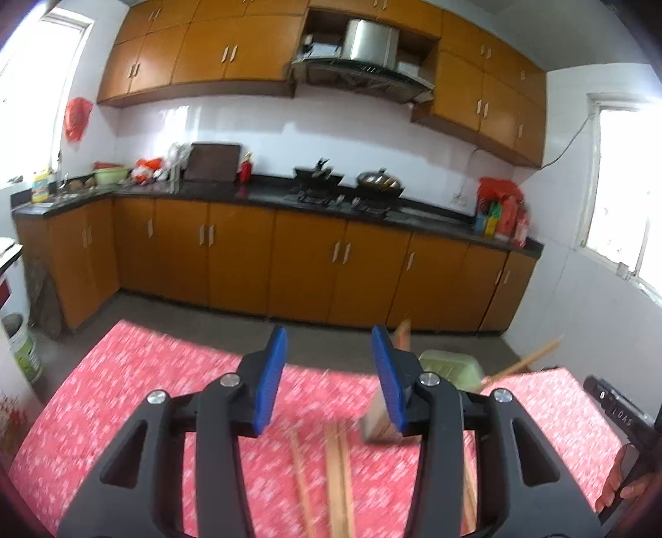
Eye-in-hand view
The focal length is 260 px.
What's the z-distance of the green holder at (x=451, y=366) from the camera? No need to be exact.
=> Around 304 millimetres.
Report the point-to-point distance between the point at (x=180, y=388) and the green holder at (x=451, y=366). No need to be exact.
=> Around 410 millimetres.
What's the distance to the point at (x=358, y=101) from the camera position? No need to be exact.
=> Around 1533 millimetres.
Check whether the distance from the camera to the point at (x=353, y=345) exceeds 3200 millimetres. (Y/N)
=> N.
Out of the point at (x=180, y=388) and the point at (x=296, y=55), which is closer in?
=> The point at (x=180, y=388).
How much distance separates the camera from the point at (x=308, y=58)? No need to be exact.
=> Around 1045 millimetres.
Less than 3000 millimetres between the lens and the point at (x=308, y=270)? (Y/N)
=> Y.
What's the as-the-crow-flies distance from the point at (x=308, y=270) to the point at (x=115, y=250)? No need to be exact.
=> Around 1340 millimetres.
